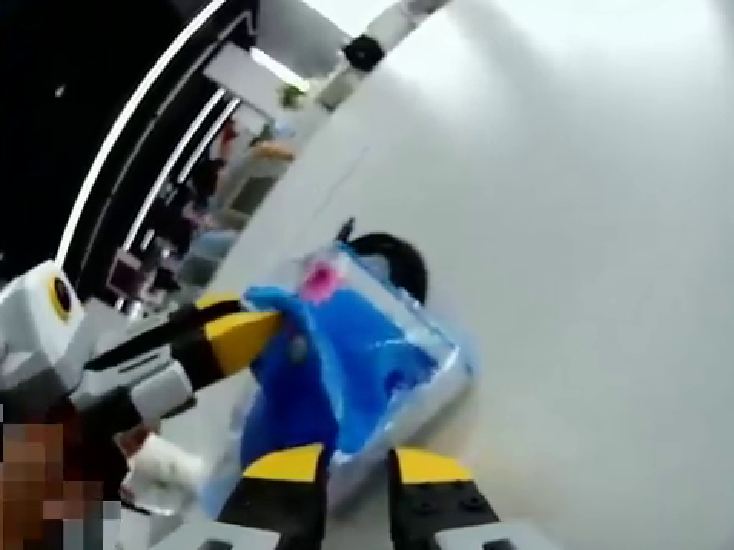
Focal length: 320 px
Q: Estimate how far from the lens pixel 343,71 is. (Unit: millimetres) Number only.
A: 2797
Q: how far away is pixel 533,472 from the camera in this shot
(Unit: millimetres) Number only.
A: 84
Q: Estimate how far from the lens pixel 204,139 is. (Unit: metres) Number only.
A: 4.761
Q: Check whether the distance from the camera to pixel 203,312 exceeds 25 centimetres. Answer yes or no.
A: No
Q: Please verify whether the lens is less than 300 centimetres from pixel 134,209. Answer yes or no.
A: No
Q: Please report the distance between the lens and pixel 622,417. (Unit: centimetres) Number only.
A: 7.2
